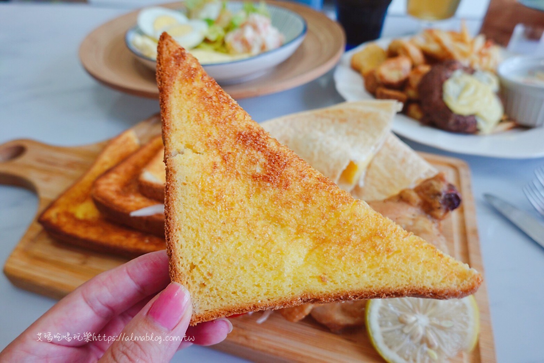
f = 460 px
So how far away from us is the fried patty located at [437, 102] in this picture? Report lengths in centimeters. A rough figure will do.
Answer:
around 43 centimeters
